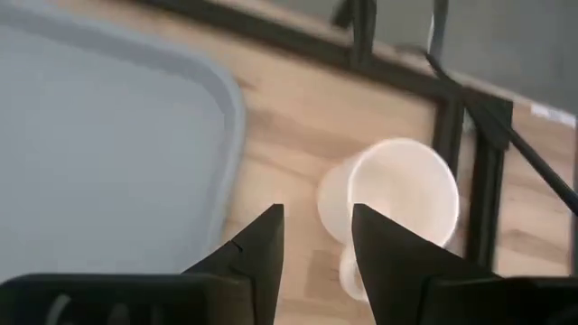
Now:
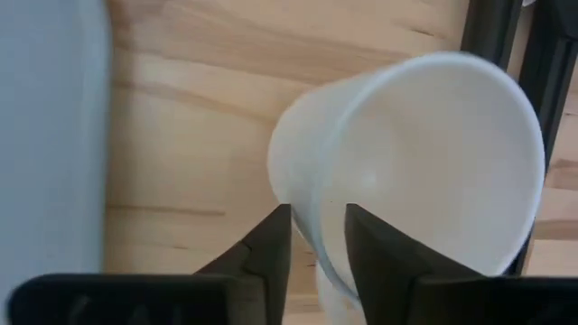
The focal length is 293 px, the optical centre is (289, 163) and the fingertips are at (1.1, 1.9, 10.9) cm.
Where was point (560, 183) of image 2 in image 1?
[517, 248]
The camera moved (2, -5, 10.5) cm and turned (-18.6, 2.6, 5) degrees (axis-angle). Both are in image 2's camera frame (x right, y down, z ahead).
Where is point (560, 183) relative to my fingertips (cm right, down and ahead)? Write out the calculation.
Match in image 1: (517, 248)
Lens distortion: small
Without the rotation = (517, 248) rotated by (18.6, -2.6, -5) degrees = (492, 131)
Parallax in x = 492 - 560 = -68 px
Pixels from centre = 492 - 289 = 203 px
Depth = (focal length * move right - pixels from centre * move ahead) / parallax = (293 * 2 - 203 * 10.5) / (-68) = (586 - 2131.5) / (-68) = -1545.5 / (-68) = 22.7 cm
Right of the camera: about 21.3 cm
Down from the camera: about 1.5 cm
From the fingertips = (right, down, depth) - fingertips = (21.3, 1.5, 22.7) - (1.1, 1.9, 10.9) = (20.2, -0.4, 11.8) cm
Would the fingertips close on that exact spot? no
